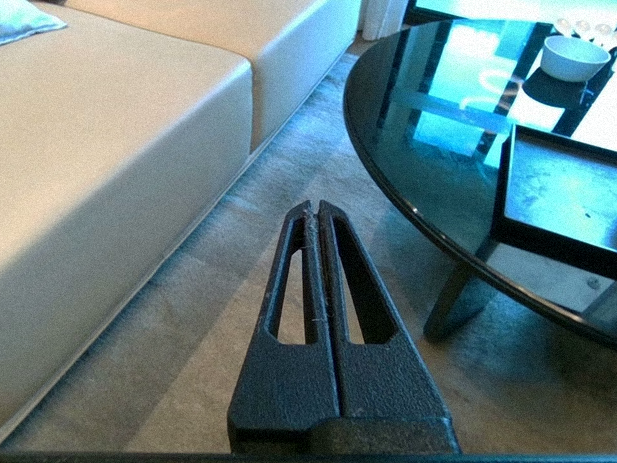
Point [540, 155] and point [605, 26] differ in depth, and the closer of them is point [540, 155].
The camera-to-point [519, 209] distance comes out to 22 inches.
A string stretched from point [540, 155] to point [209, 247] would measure 28 inches.
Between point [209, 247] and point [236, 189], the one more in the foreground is point [209, 247].
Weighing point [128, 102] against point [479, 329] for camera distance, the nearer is point [128, 102].
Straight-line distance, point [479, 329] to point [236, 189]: 28 inches.
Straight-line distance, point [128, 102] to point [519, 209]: 24 inches.
